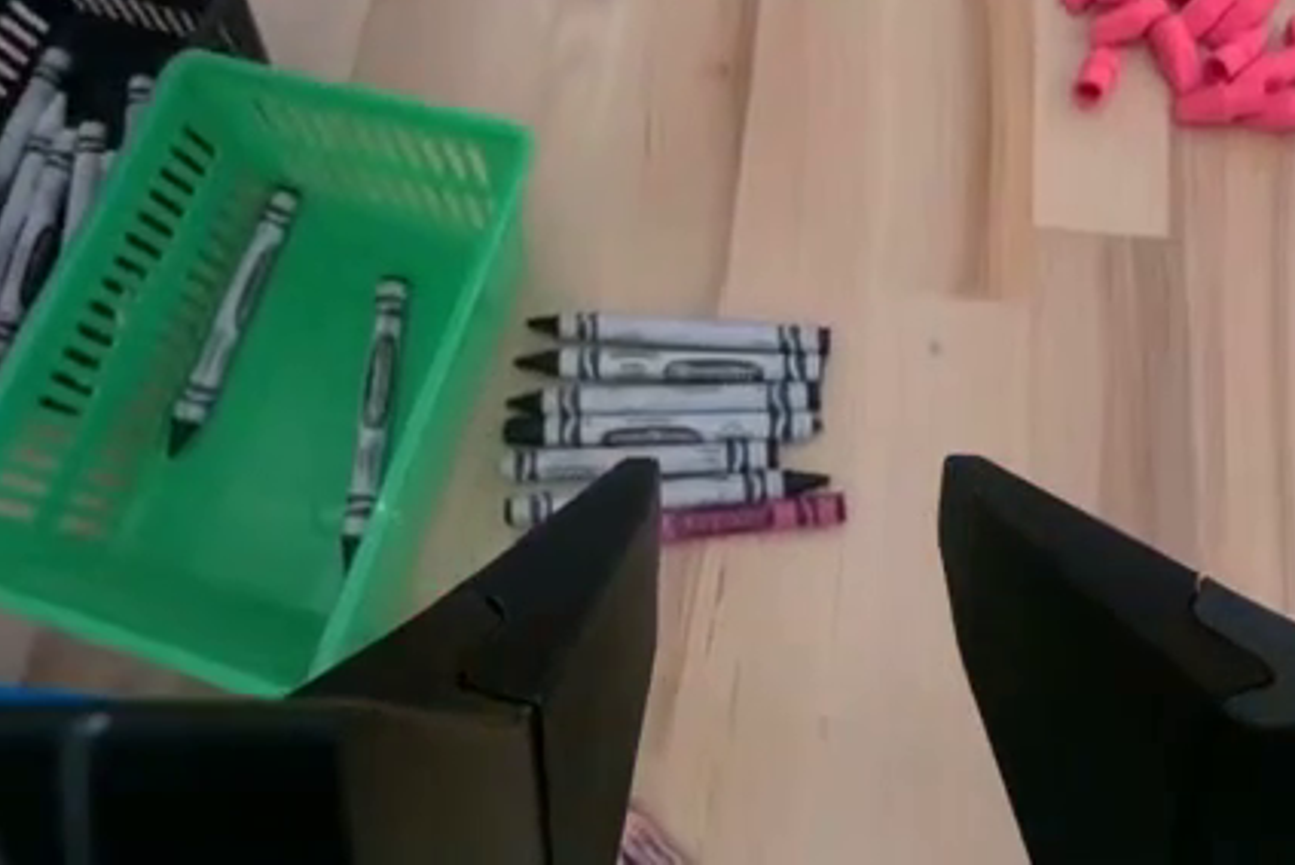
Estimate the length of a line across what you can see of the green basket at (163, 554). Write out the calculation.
Actual span ≈ 15.1 cm
Opposite edges: (136, 652), (338, 85)
Span in pixels = √((338 − 136)² + (652 − 85)²) = 602 px
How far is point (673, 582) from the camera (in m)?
0.28
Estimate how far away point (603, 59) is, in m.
0.34
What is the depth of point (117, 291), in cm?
27.5
